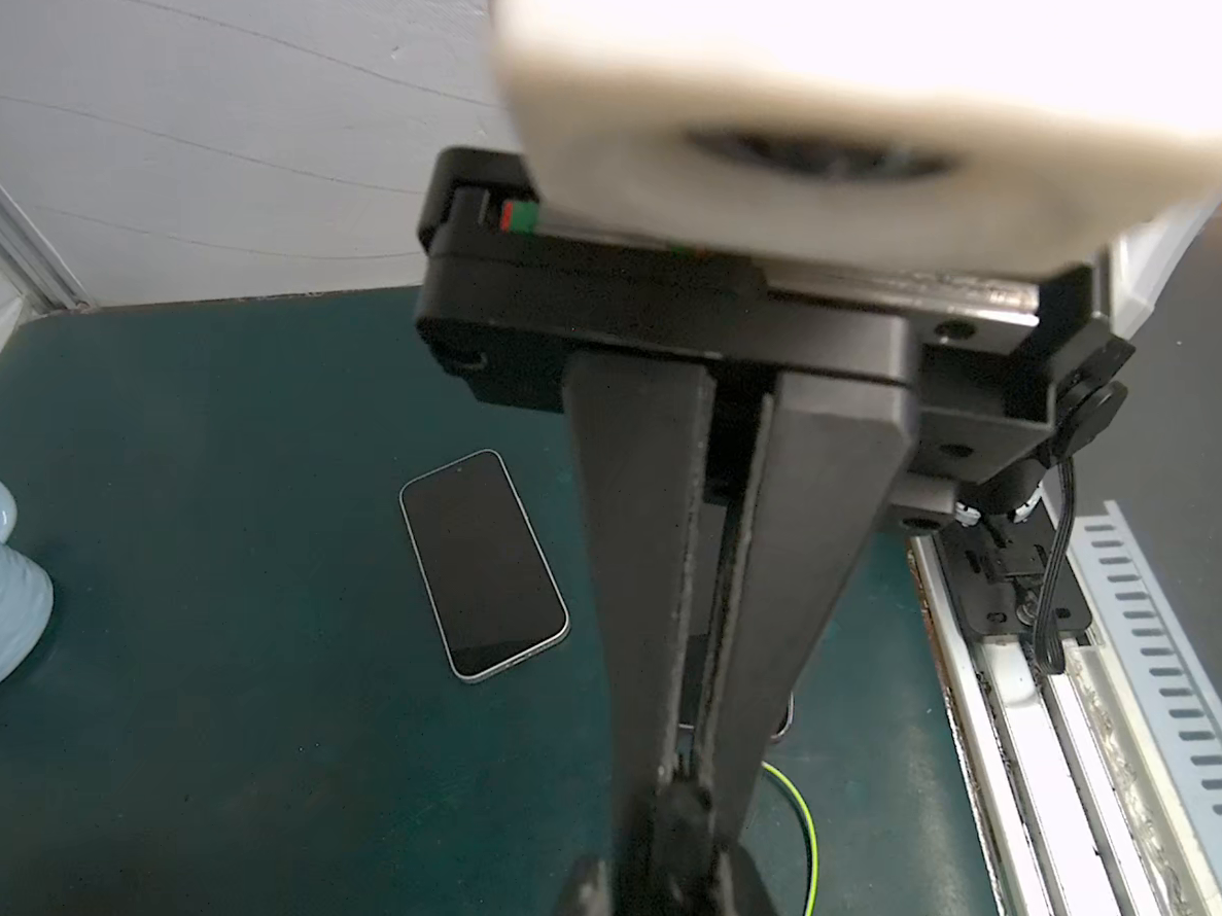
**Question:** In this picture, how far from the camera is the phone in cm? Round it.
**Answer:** 43cm

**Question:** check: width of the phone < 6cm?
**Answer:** no

